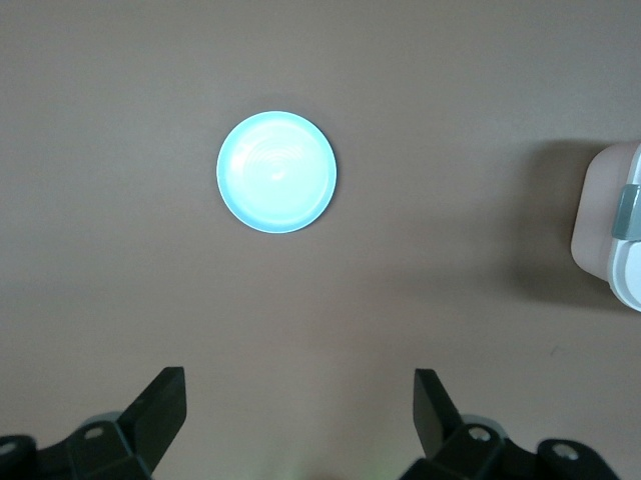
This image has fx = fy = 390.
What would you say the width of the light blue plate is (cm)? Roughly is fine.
I'd estimate 18 centimeters.
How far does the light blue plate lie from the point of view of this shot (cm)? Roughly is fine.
Roughly 60 centimeters from the viewpoint.
